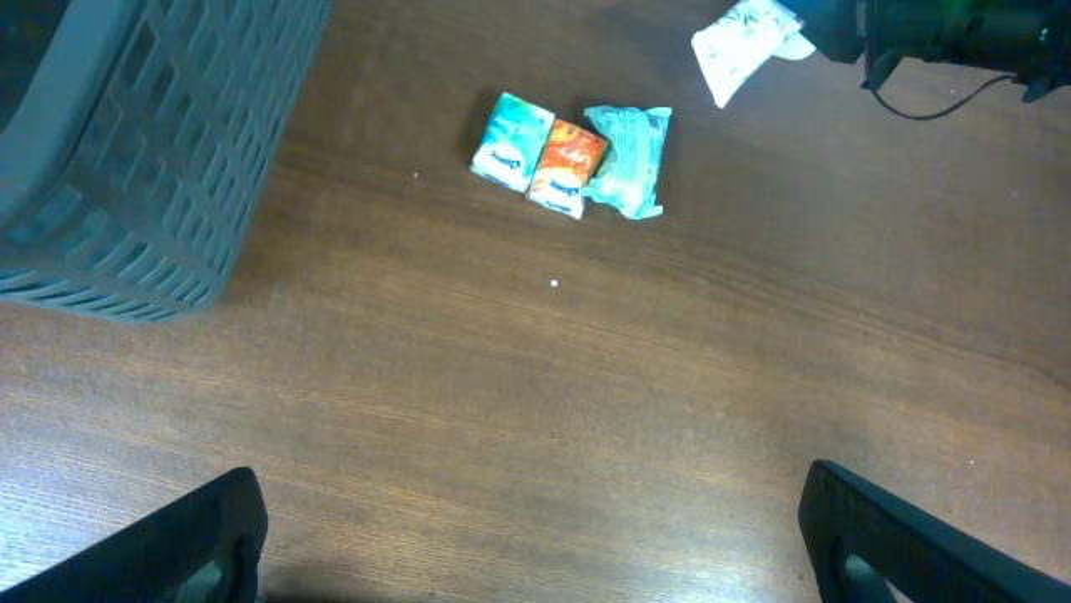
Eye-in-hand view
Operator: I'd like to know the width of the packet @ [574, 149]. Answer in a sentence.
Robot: It's about 0.044 metres across.
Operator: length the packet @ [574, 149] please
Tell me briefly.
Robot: Probably 0.074 metres.
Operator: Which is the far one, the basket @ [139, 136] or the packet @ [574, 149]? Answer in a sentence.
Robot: It would be the packet.
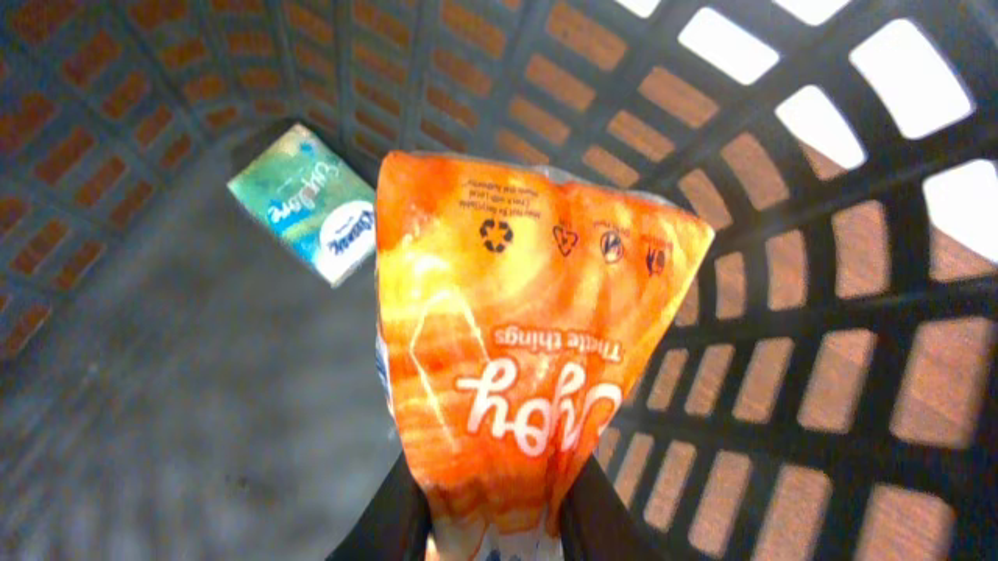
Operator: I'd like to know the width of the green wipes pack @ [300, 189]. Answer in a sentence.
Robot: It's about 0.049 metres across.
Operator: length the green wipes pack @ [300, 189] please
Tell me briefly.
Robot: Probably 0.073 metres.
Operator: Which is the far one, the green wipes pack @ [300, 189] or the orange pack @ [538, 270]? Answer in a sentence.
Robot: It would be the green wipes pack.
